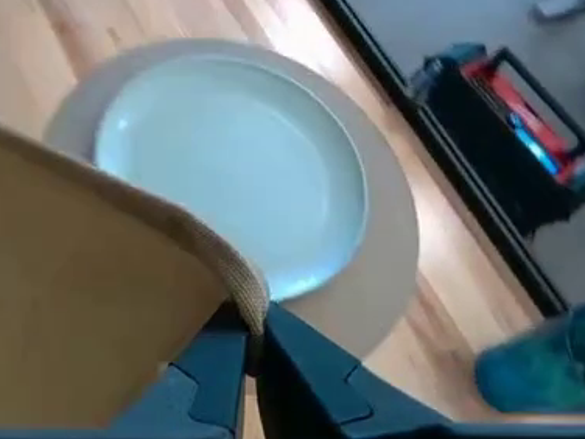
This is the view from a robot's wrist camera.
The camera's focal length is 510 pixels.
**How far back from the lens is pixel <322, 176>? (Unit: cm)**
Roughly 52.8 centimetres.

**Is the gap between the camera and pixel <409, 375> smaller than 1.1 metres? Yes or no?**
Yes.

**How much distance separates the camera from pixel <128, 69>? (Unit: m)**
It's roughly 0.504 metres from the lens.

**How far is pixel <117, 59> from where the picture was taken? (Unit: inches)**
Somewhere near 19.9 inches.

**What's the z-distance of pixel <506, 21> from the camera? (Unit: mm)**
Close to 2310 millimetres.

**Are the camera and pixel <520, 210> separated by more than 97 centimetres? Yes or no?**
Yes.

